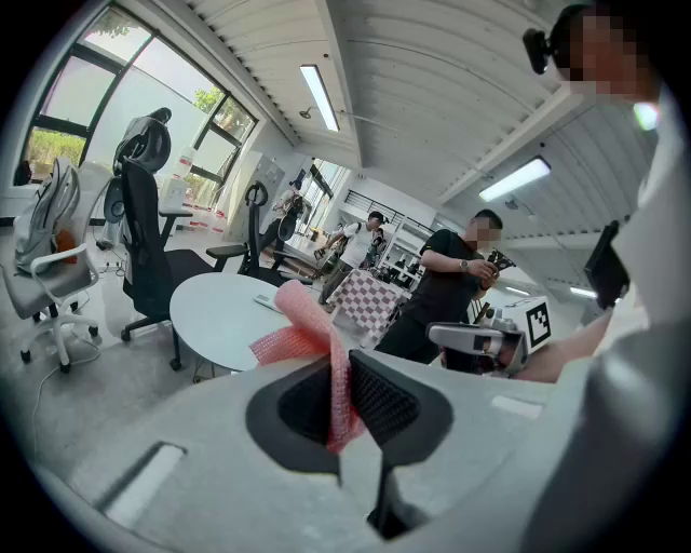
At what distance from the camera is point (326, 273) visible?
2584 millimetres

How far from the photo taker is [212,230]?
263.6 centimetres

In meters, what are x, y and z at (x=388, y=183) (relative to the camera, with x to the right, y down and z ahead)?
(0.983, -2.039, 3.404)

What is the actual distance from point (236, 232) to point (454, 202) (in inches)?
187.03

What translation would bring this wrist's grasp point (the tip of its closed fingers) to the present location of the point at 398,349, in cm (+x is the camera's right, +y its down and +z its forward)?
(32.7, 43.2, 82.4)

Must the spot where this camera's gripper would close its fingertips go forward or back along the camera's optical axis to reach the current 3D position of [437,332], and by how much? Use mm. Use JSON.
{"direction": "forward", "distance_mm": 74}

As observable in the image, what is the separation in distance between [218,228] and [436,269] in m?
3.696

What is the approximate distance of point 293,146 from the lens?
3656mm

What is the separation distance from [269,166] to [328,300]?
3.117 meters

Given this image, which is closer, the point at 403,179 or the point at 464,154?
the point at 464,154

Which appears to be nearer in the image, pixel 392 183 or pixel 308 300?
pixel 308 300

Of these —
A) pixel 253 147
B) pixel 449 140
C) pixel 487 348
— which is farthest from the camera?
pixel 253 147

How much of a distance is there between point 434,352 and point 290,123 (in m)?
4.884

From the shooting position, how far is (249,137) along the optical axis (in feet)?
8.569

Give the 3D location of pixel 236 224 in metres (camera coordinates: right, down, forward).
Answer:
(-2.253, -0.996, 2.961)

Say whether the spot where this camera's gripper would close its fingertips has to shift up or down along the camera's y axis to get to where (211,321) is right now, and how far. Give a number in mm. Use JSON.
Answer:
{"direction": "down", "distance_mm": 83}

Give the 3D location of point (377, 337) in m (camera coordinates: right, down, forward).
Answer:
(0.354, 0.727, 1.707)

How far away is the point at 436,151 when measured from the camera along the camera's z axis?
6.661 feet

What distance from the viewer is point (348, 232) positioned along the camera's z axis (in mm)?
2257

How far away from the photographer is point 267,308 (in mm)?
568

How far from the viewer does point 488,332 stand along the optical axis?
155mm

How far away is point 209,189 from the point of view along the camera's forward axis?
260.1cm

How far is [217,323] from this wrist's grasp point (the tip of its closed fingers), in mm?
458

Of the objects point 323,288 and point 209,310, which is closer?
point 209,310

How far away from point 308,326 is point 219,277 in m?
0.667

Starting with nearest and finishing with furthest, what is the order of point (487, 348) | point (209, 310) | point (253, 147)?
point (487, 348), point (209, 310), point (253, 147)

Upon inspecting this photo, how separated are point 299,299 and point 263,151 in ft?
14.345
